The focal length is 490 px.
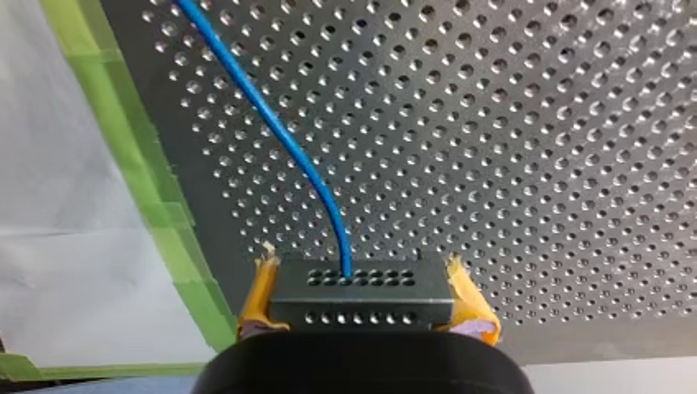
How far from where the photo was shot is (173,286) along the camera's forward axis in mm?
474

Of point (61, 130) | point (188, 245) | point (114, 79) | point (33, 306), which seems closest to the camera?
point (114, 79)

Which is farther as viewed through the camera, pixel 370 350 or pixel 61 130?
pixel 61 130

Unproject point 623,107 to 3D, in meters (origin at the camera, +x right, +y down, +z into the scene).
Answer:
(0.176, -0.067, 0.321)

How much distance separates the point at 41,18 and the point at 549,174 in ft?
1.19

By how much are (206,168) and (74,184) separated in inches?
4.80

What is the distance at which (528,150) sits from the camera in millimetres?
346

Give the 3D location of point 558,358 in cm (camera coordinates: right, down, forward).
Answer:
(20.3, 14.5, 48.7)

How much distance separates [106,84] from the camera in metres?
0.34

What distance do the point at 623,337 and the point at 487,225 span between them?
0.19 metres

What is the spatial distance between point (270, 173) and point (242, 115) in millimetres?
50

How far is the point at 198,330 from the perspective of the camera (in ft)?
1.70

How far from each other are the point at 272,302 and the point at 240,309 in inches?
15.55

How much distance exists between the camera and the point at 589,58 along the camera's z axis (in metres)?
0.30

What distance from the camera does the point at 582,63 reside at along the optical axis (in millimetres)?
306

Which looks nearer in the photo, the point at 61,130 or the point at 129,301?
the point at 61,130

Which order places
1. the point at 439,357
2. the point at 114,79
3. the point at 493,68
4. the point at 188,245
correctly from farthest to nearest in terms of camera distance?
the point at 188,245 → the point at 114,79 → the point at 493,68 → the point at 439,357

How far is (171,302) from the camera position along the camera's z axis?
1.609ft

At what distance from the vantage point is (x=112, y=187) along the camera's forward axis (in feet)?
1.33

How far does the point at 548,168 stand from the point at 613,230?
3.23 inches

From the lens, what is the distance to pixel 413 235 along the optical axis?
40.5 centimetres

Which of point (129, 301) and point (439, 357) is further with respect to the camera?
point (129, 301)

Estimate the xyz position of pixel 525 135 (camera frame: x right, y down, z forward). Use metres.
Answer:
(0.119, -0.052, 0.339)
